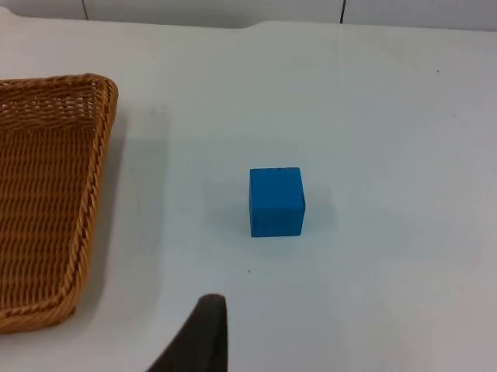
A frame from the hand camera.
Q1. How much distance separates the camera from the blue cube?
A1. Around 433 mm.

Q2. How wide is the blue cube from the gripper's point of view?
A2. Around 51 mm.

